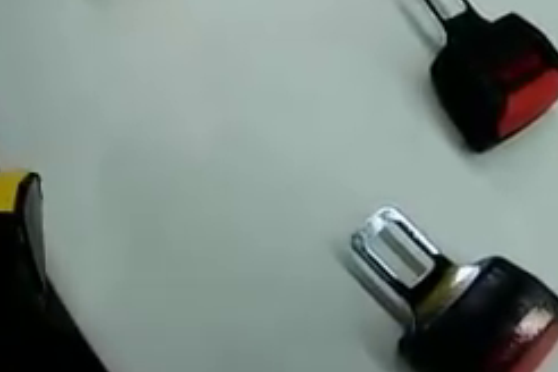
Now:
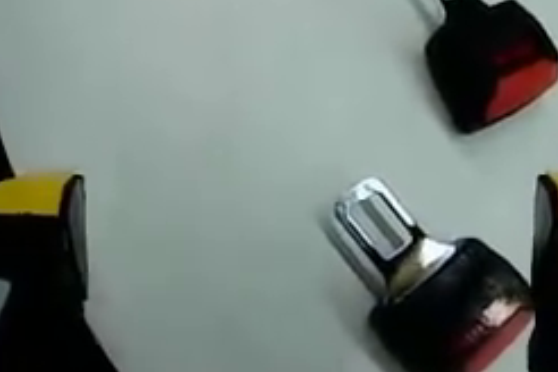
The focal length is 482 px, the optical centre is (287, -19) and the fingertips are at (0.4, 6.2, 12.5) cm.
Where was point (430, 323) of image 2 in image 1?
[461, 345]
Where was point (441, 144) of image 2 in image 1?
[453, 164]
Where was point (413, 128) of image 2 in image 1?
[424, 151]
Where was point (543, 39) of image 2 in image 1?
[549, 50]
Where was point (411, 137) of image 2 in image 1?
[422, 160]
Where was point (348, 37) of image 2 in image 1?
[349, 66]
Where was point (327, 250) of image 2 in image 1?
[348, 282]
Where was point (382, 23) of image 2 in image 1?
[382, 50]
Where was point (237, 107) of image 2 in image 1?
[242, 145]
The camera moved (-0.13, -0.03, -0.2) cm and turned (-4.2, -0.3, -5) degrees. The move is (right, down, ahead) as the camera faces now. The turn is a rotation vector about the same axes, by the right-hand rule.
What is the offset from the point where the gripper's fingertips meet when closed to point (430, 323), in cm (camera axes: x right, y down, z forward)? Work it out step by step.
In image 1: (461, 345)
Lens distortion: too large to triangulate
Estimated depth ≈ 12.4 cm
Right of the camera ≈ 4.7 cm
Down from the camera ≈ 11.2 cm
Offset = (right, down, depth) - fingertips = (4.7, 11.2, 12.4) - (0.4, 6.2, 12.5) = (4.3, 5.0, -0.1) cm
Would closing now pinch that exact spot? no
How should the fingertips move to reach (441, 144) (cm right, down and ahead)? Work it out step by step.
In image 1: (453, 164)
Lens distortion: too large to triangulate
Estimated depth ≈ 19.0 cm
Right of the camera ≈ 6.5 cm
Down from the camera ≈ 6.9 cm
Offset = (right, down, depth) - fingertips = (6.5, 6.9, 19.0) - (0.4, 6.2, 12.5) = (6.1, 0.7, 6.5) cm
Would closing now pinch that exact spot? no
